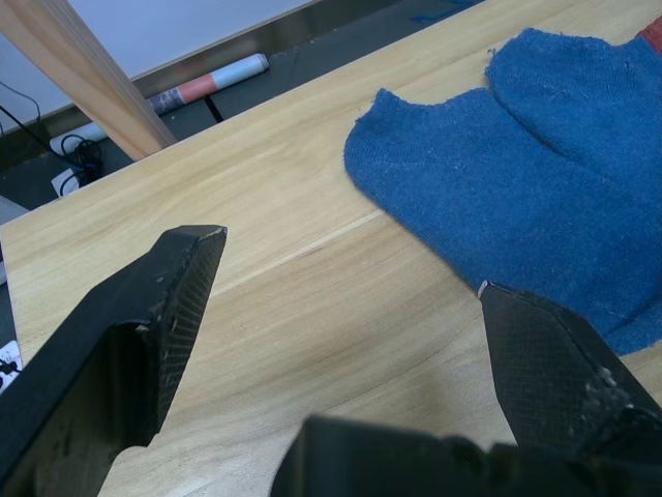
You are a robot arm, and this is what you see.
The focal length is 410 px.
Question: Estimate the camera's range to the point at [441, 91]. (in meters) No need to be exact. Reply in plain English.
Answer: It's 0.24 meters away.

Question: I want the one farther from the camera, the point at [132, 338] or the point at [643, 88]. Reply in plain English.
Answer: It would be the point at [643, 88].

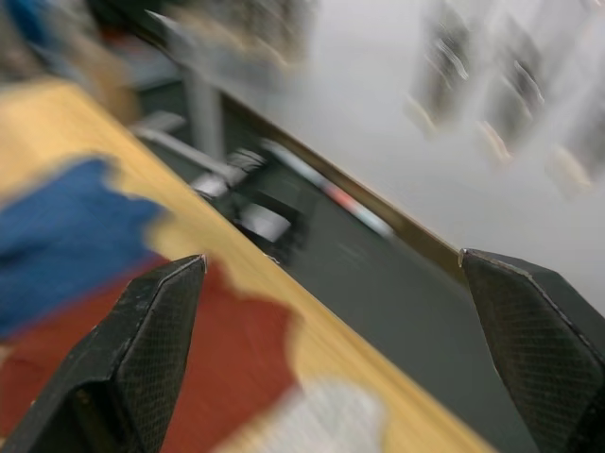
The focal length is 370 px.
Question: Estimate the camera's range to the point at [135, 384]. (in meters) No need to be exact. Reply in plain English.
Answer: It's 0.06 meters away.

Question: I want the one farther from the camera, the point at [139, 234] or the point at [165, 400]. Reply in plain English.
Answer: It would be the point at [139, 234].

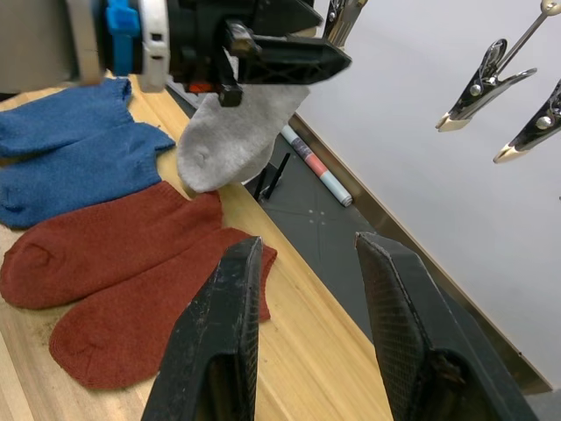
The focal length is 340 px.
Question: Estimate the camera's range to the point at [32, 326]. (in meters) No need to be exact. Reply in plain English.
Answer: It's 0.26 meters away.

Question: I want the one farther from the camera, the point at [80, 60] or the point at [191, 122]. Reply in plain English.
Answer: It would be the point at [191, 122].

